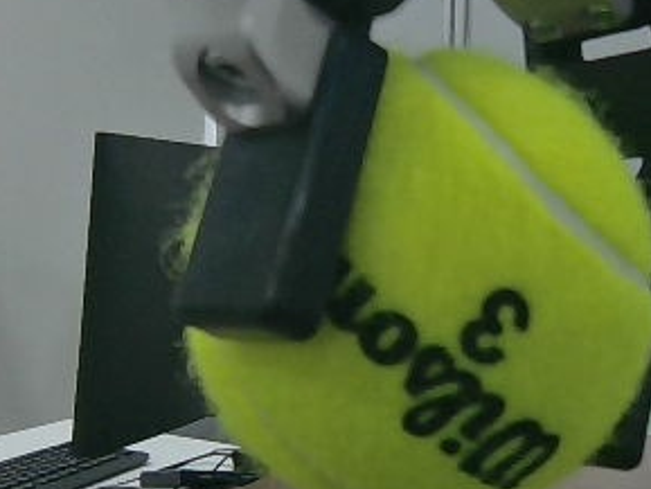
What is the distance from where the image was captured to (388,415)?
0.143 m

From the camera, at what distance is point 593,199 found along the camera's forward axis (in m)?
0.148

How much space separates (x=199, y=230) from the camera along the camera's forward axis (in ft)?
0.467

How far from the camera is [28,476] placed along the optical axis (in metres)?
1.397

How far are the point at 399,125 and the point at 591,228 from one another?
3.2cm

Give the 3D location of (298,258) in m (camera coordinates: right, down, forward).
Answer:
(-0.003, 0.002, 0.132)

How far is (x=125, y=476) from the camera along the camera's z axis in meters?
1.444

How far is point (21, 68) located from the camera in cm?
244.1

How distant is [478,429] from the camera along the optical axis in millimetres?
145

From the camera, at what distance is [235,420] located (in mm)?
151

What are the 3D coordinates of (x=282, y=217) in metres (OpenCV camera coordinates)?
(-0.005, -0.003, 0.134)

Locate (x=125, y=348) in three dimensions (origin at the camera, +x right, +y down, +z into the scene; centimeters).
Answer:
(-20.2, 10.5, 108.1)

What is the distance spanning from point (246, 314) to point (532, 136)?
0.048 meters

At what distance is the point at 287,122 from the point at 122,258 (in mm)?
943

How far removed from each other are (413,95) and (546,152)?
0.069 feet

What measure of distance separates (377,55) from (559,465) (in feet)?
0.215

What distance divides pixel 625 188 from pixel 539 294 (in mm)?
24

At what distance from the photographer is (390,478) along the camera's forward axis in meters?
0.148
